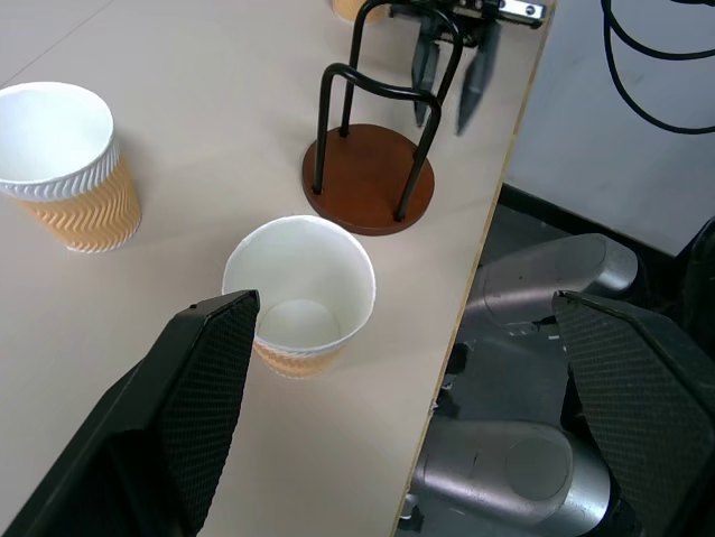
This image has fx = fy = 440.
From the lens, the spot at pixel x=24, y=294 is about 0.28m away.
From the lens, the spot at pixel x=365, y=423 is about 0.27m away.
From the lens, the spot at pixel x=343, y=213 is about 0.33m away.
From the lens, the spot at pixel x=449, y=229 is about 0.35m away.
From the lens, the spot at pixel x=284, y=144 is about 0.36m away.
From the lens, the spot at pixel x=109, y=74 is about 0.38m away.
